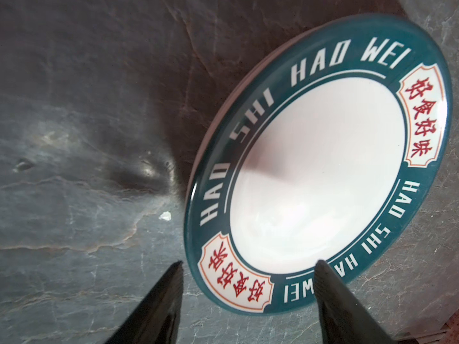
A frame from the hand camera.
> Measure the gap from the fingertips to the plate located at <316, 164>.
approx. 7.0 centimeters
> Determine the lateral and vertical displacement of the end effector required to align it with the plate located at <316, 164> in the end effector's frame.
right: 4.1 centimeters; up: 2.0 centimeters
